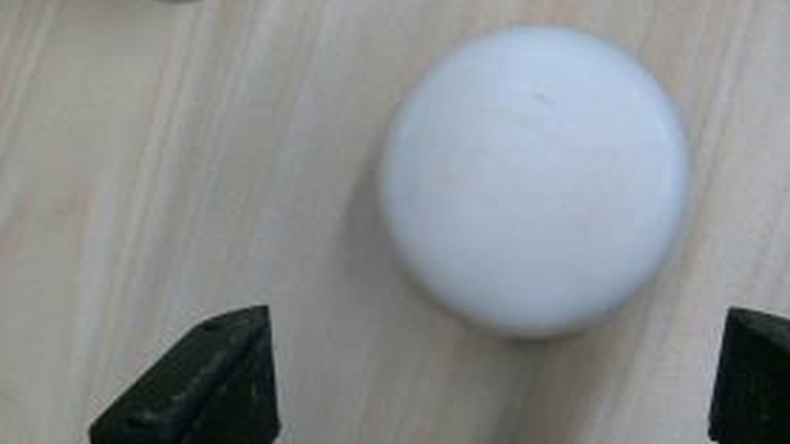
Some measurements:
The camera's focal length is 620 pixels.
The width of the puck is 0.061 meters.
